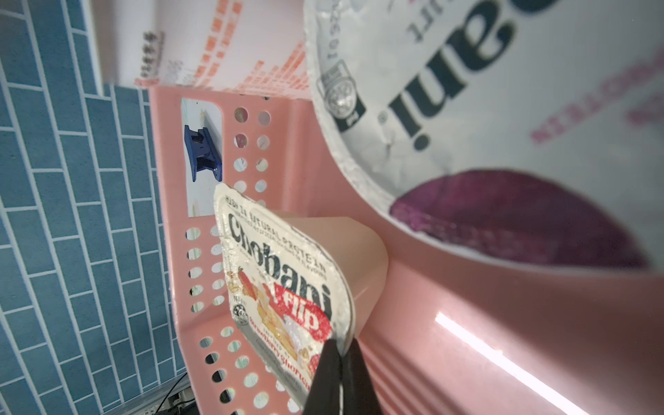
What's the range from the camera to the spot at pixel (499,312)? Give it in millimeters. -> about 86 millimeters
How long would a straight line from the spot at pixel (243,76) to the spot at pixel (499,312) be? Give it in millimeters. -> about 130 millimeters
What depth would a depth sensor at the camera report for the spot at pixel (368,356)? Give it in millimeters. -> about 144 millimeters
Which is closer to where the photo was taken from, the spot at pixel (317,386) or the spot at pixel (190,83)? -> the spot at pixel (317,386)
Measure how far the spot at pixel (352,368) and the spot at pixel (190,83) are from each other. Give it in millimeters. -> about 113 millimeters
